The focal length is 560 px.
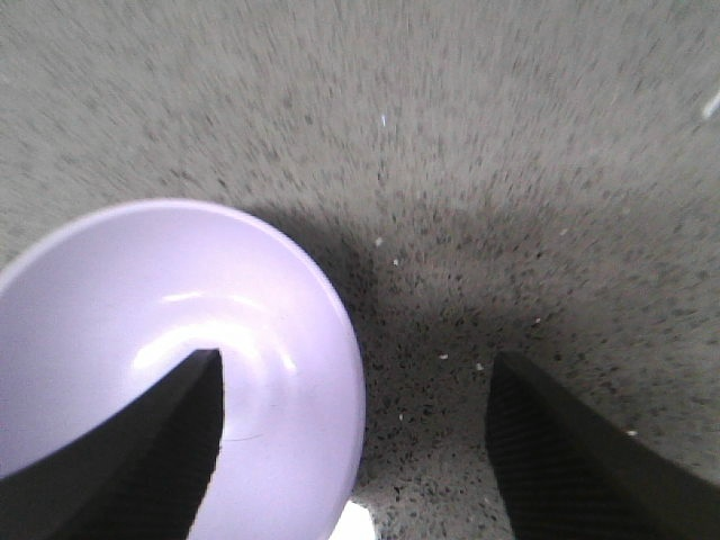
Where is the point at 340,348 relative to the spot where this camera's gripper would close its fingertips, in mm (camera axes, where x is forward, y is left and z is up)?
(76, 7, -4)

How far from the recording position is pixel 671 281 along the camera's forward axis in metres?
0.22

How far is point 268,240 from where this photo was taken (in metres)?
0.20

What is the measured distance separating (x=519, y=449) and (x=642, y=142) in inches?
7.39

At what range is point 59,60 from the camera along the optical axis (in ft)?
0.93

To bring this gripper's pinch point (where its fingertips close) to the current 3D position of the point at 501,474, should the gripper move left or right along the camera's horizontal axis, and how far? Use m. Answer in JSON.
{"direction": "right", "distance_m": 0.028}

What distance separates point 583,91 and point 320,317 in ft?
0.52

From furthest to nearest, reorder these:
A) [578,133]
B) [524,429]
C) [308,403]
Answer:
[578,133] > [308,403] > [524,429]

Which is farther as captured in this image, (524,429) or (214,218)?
(214,218)

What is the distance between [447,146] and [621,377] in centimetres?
11.9

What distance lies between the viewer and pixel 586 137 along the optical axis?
9.63 inches

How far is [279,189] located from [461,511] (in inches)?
5.98

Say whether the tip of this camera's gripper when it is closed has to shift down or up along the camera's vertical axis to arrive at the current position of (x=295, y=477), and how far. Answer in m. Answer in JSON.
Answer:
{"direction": "down", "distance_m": 0.053}

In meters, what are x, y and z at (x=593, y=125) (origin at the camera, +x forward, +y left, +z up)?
(0.246, -0.103, 0.056)

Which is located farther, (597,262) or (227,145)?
(227,145)

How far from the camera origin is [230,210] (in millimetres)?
191

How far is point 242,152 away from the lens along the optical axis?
10.19 inches

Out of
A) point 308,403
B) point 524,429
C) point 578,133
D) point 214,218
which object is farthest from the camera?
point 578,133

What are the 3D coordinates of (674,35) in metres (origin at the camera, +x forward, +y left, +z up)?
(0.255, -0.144, 0.099)

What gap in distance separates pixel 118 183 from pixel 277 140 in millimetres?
77

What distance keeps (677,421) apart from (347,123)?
182mm

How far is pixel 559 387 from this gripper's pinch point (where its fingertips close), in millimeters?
41

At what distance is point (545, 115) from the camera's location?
0.818 ft

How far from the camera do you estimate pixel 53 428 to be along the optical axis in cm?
19.1

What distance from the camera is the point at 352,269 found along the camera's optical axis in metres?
0.24

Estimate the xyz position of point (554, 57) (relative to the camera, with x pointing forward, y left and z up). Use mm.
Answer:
(257, -90, 90)
